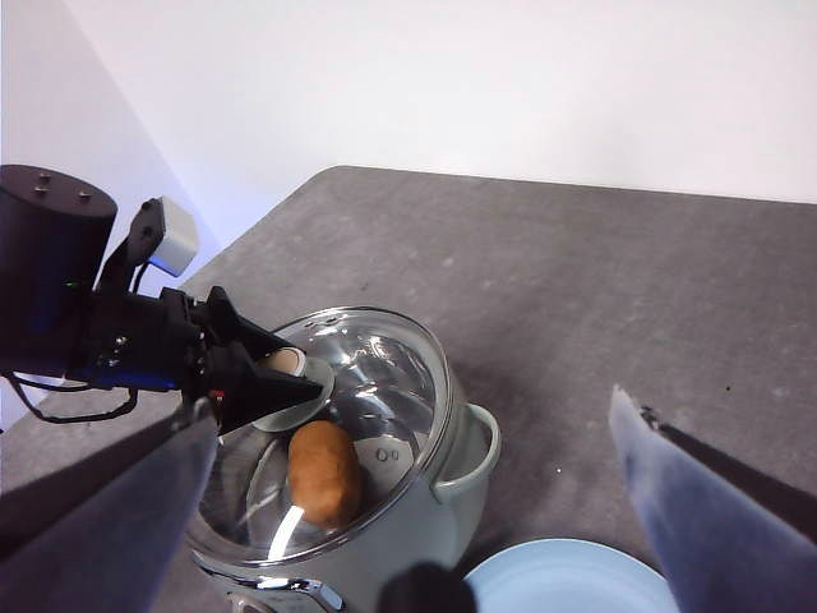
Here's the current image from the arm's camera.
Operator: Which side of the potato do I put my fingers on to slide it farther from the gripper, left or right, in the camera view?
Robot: Right.
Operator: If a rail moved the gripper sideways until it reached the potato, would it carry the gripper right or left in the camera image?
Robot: Left.
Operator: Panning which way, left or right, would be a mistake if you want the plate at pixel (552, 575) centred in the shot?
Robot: Left.
